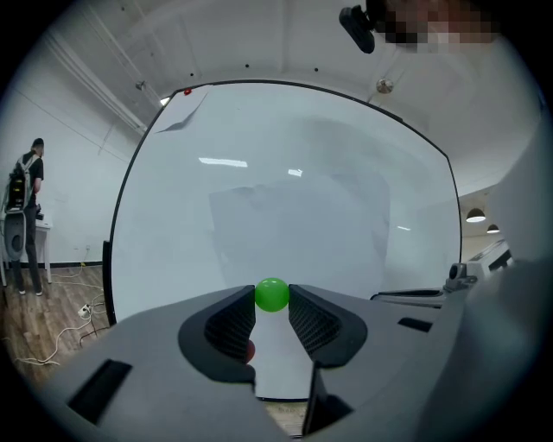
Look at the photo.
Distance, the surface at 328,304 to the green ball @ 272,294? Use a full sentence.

The estimated distance from the green ball @ 272,294 to the surface at 328,304 is 5.4 cm.

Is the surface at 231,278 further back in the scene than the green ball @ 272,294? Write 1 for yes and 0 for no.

1

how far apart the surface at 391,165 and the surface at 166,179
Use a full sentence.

A straight line from the surface at 391,165 to the surface at 166,179 would be 54.0 cm long.

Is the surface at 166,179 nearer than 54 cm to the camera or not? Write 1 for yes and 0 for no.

1

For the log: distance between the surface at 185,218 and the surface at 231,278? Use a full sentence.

The 3D distance between the surface at 185,218 and the surface at 231,278 comes to 14.5 cm.

